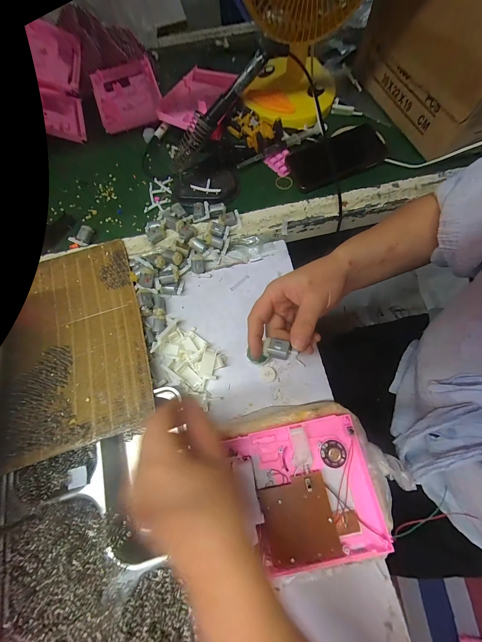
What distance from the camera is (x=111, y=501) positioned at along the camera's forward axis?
27.2 centimetres

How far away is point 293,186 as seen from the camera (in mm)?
435

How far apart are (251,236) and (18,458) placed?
42.3 centimetres

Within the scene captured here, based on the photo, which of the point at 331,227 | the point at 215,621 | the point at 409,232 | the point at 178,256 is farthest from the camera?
the point at 331,227

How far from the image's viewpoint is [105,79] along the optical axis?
514 mm

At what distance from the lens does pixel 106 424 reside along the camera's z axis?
0.948 feet

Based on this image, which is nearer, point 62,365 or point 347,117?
point 62,365

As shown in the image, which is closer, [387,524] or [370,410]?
[387,524]

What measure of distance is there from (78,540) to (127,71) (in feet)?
2.631

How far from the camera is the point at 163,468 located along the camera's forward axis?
160mm

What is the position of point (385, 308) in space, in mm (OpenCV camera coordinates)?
(449, -40, 750)

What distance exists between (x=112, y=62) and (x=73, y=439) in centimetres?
71.5

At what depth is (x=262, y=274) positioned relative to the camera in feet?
1.271

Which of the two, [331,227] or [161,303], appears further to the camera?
[331,227]

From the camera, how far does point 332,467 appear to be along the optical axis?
270 millimetres

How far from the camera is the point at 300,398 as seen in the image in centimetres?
33.0

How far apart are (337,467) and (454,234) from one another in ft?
0.937

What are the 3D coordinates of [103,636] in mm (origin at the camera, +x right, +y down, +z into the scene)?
(-124, 285, 218)

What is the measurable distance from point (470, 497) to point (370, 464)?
0.269 feet

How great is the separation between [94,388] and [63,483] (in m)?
0.108

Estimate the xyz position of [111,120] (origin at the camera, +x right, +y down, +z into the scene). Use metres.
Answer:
(-0.265, -0.410, 0.495)

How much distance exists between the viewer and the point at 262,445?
0.937 ft

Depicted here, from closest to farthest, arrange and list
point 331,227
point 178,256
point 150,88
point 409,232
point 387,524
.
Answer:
point 387,524
point 409,232
point 178,256
point 331,227
point 150,88
